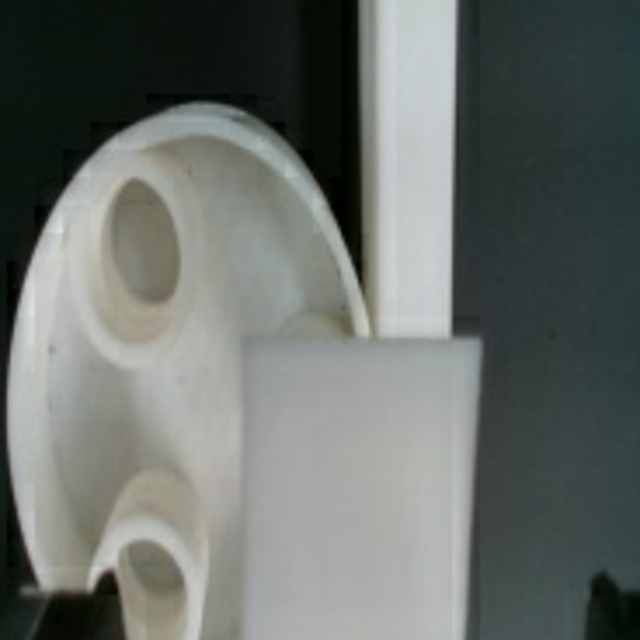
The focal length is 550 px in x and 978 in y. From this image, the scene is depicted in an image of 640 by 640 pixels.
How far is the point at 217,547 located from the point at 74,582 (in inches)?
1.69

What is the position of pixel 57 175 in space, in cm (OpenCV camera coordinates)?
(-8.0, -2.5, 16.8)

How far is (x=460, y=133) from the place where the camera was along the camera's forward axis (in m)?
0.18

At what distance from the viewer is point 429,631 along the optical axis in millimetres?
87

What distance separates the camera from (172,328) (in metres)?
0.15

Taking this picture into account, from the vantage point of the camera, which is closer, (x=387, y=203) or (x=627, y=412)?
(x=387, y=203)

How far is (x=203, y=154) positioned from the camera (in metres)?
0.16

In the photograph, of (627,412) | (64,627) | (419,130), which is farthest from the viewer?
(627,412)

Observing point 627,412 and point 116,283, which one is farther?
point 627,412

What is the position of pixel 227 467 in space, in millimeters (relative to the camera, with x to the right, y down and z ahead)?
(-30, 27, 178)

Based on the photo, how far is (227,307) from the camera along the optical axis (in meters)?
0.17

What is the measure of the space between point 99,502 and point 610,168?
177 millimetres

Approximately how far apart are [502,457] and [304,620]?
0.13 m

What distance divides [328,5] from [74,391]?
0.10 metres

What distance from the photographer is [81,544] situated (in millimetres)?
171

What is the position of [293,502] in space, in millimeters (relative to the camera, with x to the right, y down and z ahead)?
(-4, 16, 83)

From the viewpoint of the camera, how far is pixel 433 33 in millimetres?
141

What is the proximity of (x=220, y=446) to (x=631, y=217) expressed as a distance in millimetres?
143

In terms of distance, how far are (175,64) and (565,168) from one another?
12.5cm

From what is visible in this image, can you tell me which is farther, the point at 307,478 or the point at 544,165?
the point at 544,165

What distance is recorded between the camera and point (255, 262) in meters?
0.17

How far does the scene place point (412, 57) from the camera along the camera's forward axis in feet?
0.47

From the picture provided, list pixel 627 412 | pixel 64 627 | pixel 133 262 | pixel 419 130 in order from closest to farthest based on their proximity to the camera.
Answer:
pixel 64 627 < pixel 419 130 < pixel 133 262 < pixel 627 412
